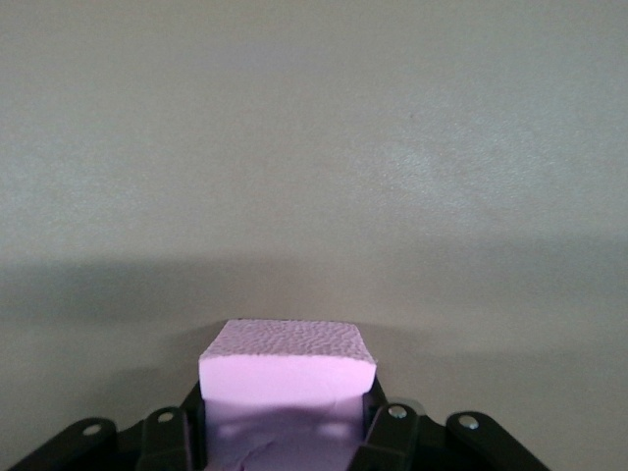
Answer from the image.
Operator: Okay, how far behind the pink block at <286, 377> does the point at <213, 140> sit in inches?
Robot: 2.2 inches.
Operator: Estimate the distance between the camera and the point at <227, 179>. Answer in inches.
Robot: 7.1 inches.
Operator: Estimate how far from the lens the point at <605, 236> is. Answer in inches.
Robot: 7.3 inches.
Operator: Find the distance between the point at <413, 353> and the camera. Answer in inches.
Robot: 7.3 inches.
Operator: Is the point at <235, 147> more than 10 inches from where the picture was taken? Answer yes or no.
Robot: No.
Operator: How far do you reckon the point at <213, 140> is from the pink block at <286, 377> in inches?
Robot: 4.5 inches.
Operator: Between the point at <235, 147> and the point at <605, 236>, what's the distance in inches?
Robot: 7.3 inches.
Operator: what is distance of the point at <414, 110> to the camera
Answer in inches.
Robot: 7.2 inches.
